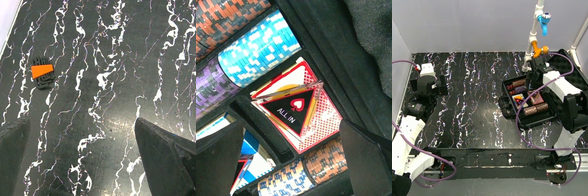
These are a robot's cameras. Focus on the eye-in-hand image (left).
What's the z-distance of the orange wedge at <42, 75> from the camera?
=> 40.5 cm
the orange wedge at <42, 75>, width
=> 5.1 cm
